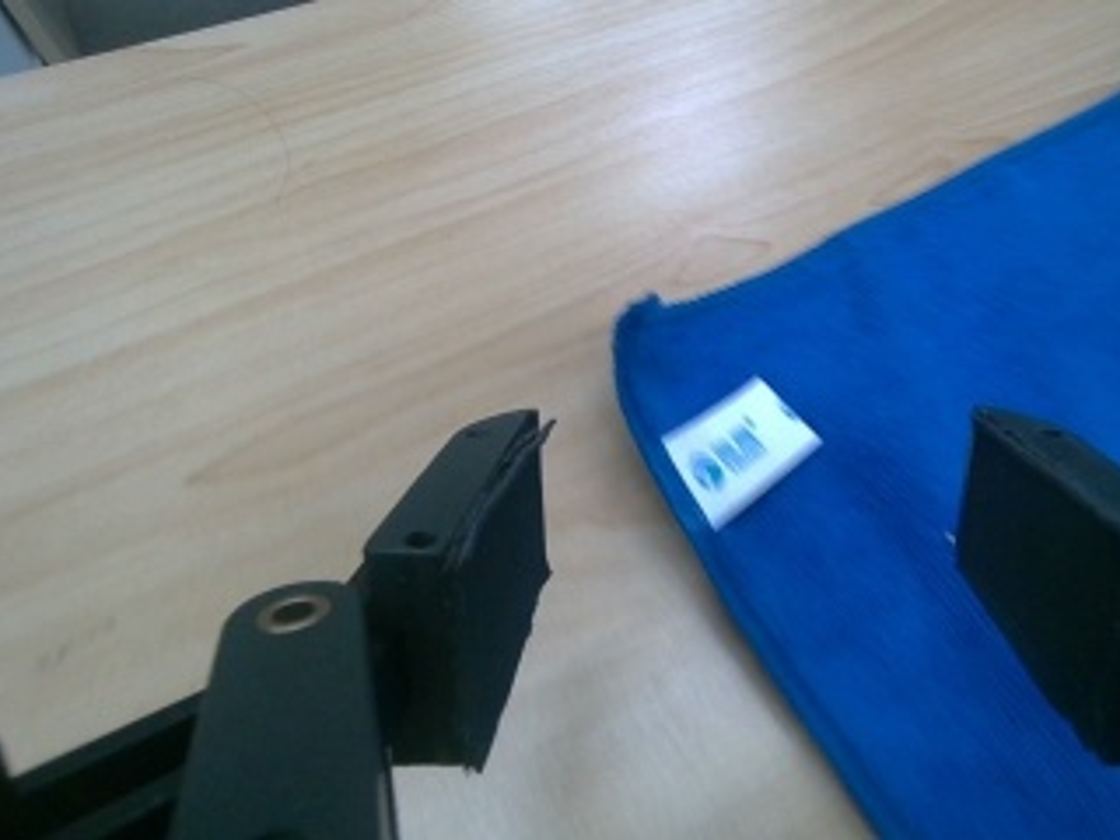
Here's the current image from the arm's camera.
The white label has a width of 3 centimetres.
